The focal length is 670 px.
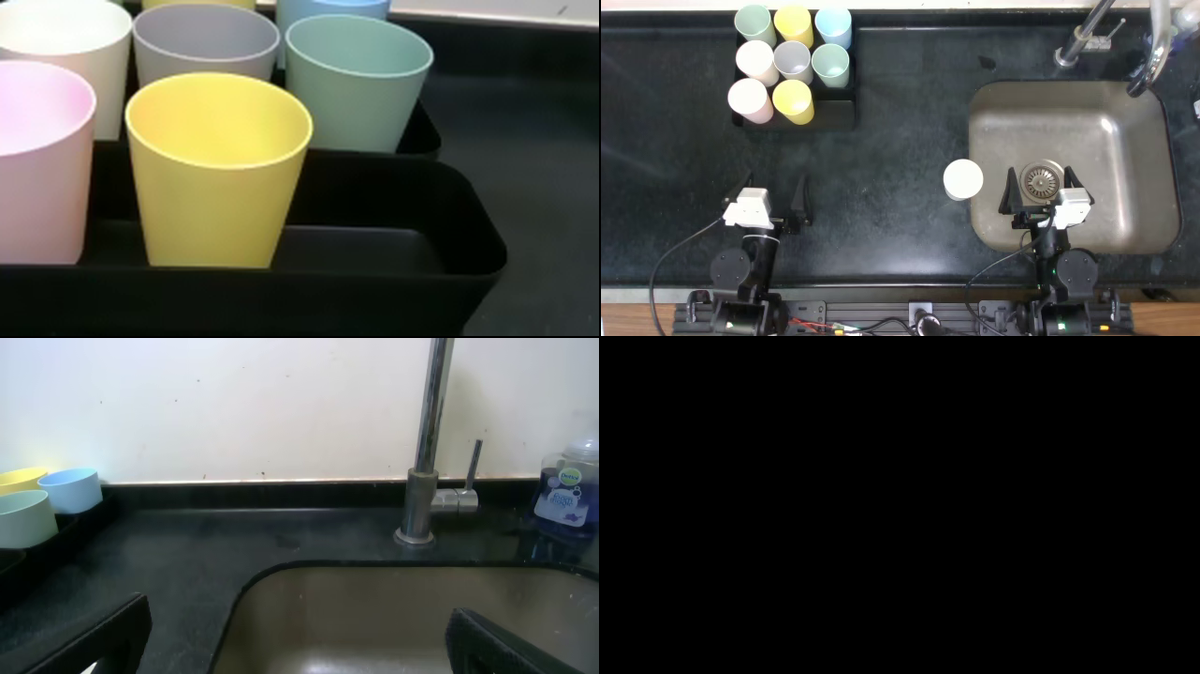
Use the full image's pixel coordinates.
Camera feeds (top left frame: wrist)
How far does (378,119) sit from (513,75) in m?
0.234

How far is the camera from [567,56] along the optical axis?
526 millimetres

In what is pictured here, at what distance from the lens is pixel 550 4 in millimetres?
515

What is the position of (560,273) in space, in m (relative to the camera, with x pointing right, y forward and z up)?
(0.135, 0.357, -0.055)

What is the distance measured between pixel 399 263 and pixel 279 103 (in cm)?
10.9

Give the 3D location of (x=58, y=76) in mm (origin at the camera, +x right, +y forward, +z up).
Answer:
(-104, 279, 39)

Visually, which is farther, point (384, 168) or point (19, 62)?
point (384, 168)

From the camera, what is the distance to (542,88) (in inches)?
21.03

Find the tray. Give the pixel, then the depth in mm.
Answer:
(199, 296), 267 mm

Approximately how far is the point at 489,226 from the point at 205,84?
14.3 cm

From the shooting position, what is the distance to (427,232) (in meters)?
0.351

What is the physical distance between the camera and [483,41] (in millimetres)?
509

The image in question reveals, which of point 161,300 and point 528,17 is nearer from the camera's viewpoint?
point 161,300

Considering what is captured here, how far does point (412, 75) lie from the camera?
1.066ft

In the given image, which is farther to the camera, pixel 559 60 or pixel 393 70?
pixel 559 60

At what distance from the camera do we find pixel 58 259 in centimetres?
27.6

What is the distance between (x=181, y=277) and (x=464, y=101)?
31.3cm

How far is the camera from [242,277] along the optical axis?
10.34 inches
